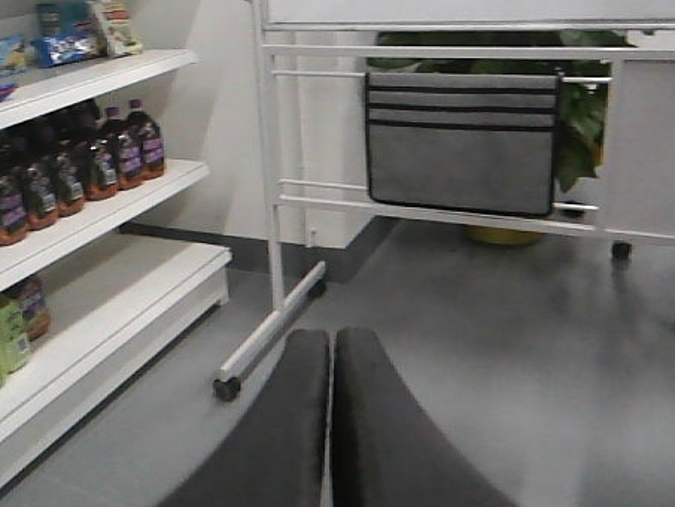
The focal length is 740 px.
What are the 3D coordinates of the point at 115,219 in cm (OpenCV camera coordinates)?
(-51.3, -7.8, 170.3)

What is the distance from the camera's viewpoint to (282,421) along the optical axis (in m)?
0.090

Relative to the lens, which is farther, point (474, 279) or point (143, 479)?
point (474, 279)

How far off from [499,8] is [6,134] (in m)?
1.079

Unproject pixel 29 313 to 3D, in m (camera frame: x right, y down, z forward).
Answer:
(-0.679, 0.132, 1.642)

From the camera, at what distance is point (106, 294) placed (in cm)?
188.9

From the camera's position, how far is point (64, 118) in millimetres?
1716

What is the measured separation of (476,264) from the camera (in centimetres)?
203.2

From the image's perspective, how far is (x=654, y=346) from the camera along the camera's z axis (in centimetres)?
165.3

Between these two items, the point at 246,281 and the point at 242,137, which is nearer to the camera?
the point at 242,137

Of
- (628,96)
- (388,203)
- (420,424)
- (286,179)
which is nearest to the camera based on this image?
(420,424)

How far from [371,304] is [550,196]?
2.147ft

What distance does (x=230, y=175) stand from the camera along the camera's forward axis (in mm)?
2209

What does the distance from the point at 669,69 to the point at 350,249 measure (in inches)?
38.97

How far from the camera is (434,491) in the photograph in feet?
0.250

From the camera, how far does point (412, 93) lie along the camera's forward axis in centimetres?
137.6

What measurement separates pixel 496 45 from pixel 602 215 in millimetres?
435

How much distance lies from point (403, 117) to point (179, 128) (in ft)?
3.287

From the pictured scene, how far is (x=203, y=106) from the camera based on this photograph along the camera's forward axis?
2.063m

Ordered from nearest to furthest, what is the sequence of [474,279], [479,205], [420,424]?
1. [420,424]
2. [479,205]
3. [474,279]

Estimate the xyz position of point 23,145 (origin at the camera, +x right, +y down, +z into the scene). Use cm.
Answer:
(-70.0, -24.1, 163.1)

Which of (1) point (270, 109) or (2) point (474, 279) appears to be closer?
(1) point (270, 109)

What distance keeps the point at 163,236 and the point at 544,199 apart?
4.603ft
